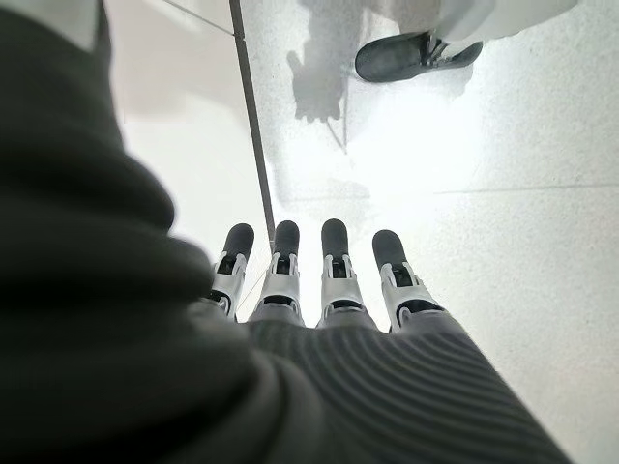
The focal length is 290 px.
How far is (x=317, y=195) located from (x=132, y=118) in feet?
1.227

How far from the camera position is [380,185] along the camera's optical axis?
0.529 metres

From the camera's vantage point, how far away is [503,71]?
41.7 cm

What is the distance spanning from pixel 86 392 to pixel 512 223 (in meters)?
0.608

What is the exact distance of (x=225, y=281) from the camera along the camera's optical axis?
0.333 feet

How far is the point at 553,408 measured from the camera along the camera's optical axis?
1.879 ft

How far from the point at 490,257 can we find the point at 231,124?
1.641ft

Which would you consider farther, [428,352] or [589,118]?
[589,118]

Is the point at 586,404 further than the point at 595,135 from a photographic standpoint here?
Yes

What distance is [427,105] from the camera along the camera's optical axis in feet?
1.521

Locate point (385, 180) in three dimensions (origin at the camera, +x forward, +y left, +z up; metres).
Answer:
(0.524, -0.184, 0.100)

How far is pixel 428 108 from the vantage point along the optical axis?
46.5cm

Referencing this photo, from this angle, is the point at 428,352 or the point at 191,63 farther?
the point at 191,63

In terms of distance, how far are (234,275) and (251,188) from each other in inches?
14.66

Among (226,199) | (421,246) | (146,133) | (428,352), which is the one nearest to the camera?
(428,352)

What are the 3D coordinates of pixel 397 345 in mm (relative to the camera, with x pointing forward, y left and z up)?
(64, -25, -25)

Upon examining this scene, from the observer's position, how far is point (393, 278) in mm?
100

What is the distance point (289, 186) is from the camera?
57.7 cm

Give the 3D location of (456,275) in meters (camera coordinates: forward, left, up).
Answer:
(0.543, -0.327, -0.076)

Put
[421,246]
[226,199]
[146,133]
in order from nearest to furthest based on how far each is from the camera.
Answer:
[146,133]
[226,199]
[421,246]

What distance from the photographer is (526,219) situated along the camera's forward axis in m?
0.475

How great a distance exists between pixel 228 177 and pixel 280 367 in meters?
0.369

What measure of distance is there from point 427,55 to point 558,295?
1.547 ft
